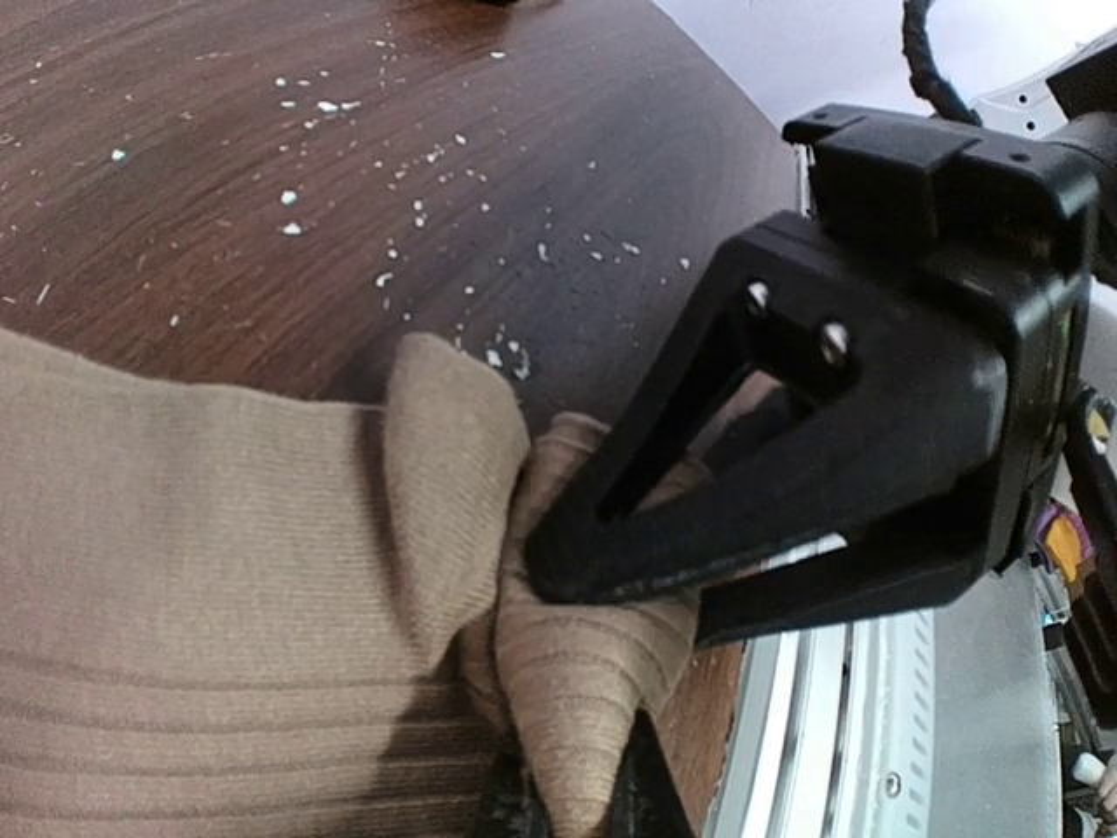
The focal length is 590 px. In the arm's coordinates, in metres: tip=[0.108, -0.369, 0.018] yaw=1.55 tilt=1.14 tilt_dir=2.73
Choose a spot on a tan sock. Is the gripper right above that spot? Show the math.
Tan sock: at (192, 524)
Spot straight below the gripper: (580, 735)
Offset right in the picture: about -0.069 m
Offset up in the picture: about 0.024 m
Picture right, in the arm's axes = (cos(yaw), sin(yaw)) = (cos(1.55), sin(1.55)) = (0.021, 1.000)
Picture up, in the arm's axes = (-sin(yaw), cos(yaw)) = (-1.000, 0.021)
Move = offset right * picture right + offset up * picture up = -0.069 * (0.021, 1.000) + 0.024 * (-1.000, 0.021) = (-0.025, -0.068) m
Target = tip + move = (0.108, -0.369) + (-0.025, -0.068) = (0.083, -0.437) m
Distance to move = sqrt((-0.025)^2 + (-0.068)^2) = 0.072 m
Lined up (within 0.02 m)? 0.072 >= 0.02, so no
